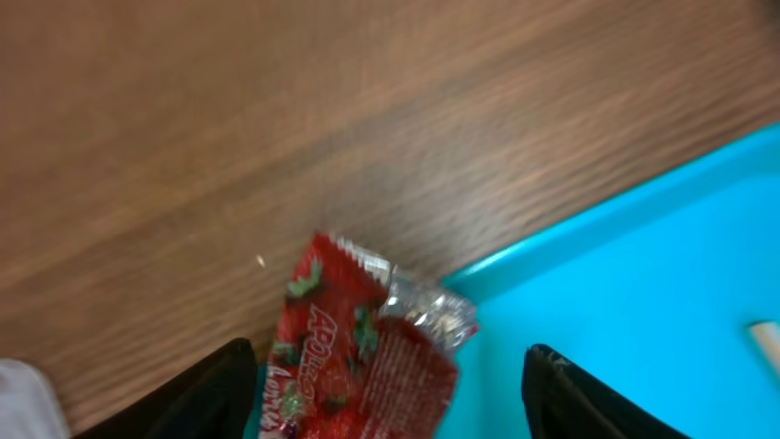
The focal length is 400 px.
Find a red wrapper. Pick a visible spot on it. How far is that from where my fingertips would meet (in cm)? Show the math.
Where the fingertips would meet: pixel (387, 360), depth ≈ 9.5 cm
Red wrapper: pixel (361, 379), depth ≈ 11.7 cm
Ahead = object depth - fingertip depth = 11.7 - 9.5 = 2.2 cm
Right of the fingertips ≈ -0.8 cm
Down from the fingertips ≈ 1.3 cm
Distance = √(ahead² + right² + down²) = √(2.2² + (-0.8)² + 1.3²) = 2.7 cm
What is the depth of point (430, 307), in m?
0.12
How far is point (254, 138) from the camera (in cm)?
17.1
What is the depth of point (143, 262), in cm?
16.5
